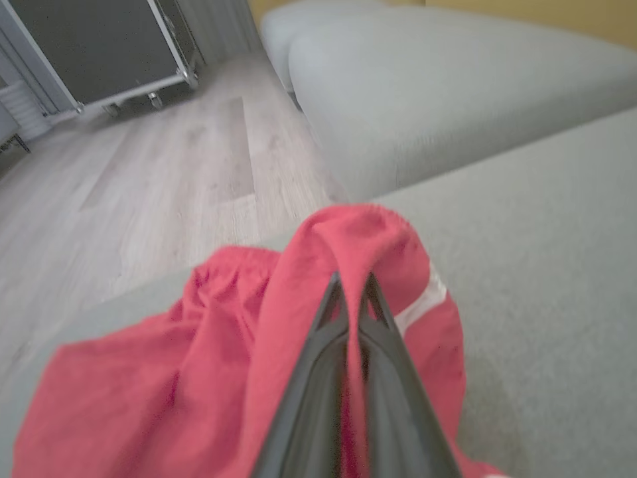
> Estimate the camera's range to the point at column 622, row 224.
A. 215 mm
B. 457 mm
A
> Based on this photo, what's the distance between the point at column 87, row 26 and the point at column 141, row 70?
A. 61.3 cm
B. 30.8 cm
B
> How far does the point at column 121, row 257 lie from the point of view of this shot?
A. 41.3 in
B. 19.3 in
A
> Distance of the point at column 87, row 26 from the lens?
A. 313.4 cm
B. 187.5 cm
B
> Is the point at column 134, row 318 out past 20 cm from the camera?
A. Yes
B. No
A
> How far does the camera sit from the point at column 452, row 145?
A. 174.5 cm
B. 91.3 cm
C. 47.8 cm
C
